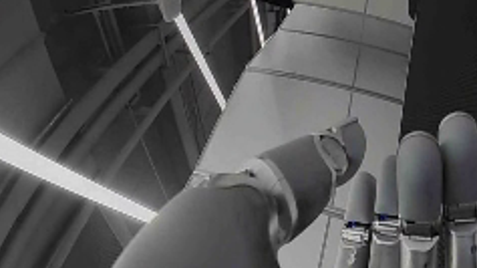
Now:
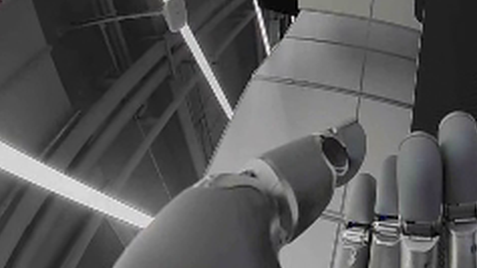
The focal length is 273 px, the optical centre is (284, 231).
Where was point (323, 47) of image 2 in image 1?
[317, 40]
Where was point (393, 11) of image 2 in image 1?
[387, 7]
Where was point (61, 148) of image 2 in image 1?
[53, 136]
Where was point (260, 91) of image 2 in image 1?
[254, 83]
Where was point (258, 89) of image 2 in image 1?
[252, 81]
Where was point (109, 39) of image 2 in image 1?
[103, 27]
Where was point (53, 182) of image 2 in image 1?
[45, 170]
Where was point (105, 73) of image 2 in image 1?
[98, 61]
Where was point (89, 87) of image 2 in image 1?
[82, 75]
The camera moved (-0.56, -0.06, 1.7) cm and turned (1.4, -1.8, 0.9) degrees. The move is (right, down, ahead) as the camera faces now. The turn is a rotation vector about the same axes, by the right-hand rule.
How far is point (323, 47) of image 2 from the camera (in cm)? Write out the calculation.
Same point in image 1: (317, 40)
Lens distortion: too large to triangulate
Estimated depth ≈ 201.4 cm
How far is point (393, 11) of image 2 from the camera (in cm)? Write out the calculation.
Same point in image 1: (387, 7)
Lens distortion: too large to triangulate
Estimated depth ≈ 168.5 cm
